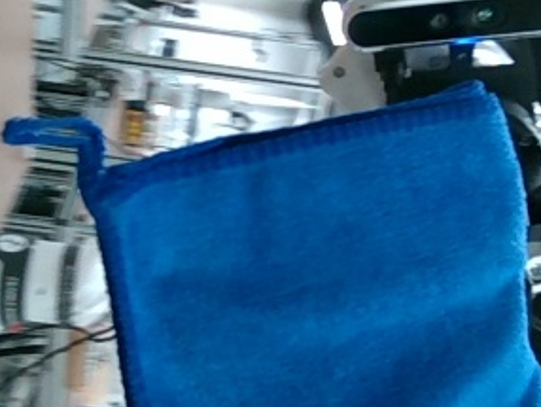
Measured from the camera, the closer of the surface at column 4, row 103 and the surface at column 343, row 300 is the surface at column 343, row 300.
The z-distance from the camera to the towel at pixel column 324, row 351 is 21 cm.
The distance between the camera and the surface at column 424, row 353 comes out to 22 cm.
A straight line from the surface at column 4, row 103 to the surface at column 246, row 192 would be 121 cm long.
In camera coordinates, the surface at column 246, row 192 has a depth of 21 cm.
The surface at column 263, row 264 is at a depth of 21 cm.
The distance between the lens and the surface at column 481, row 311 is 23 cm.
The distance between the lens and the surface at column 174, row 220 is 20 cm.
